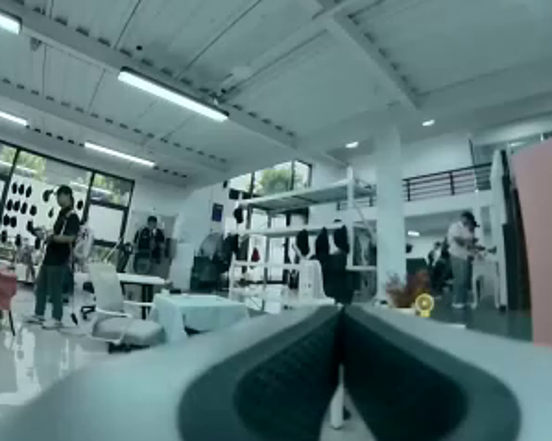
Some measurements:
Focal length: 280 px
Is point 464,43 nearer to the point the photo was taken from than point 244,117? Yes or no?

Yes

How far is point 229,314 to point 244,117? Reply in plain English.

The direct distance between point 229,314 and point 244,117 works out to 2.33 m.

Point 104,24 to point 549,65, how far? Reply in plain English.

Between point 104,24 and point 549,65, the distance is 4.20 m.

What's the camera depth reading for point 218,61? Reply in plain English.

Looking through the camera, point 218,61 is about 2.48 m away.

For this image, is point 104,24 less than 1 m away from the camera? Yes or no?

No

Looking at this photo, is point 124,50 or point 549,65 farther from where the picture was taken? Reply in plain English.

Comparing point 549,65 and point 124,50, the more distant object is point 124,50.

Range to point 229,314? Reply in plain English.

Point 229,314 has a depth from the camera of 2.51 m.

